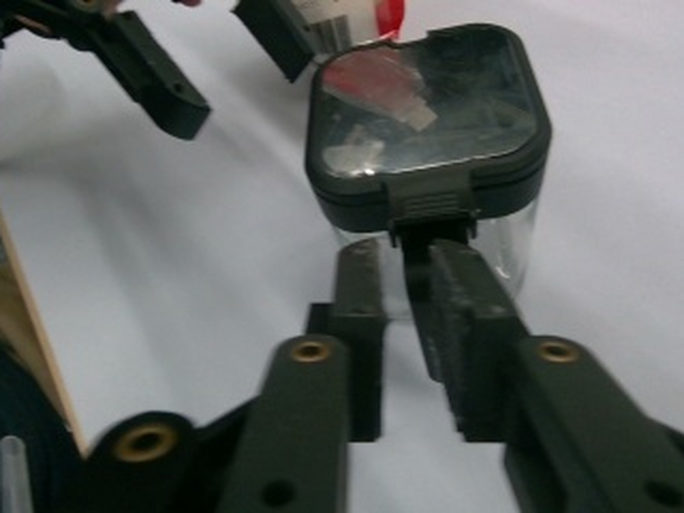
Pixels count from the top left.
Question: What's the depth to the surface at [484, 45]? Measure in inches. No need to be exact. Tell me briefly.
Answer: Around 6 inches.

Question: checking depth order, the surface at [302, 195] or the surface at [107, 45] nearer the camera? Tell me briefly.
Answer: The surface at [107, 45].

Question: Tell me if the surface at [644, 263] is beyond 10 inches from the camera. Answer yes or no.
Answer: no

Question: Say the depth of the surface at [287, 221]. Measure in inches. No need to be exact. Tell me briefly.
Answer: The camera is 10 inches from the surface at [287, 221].

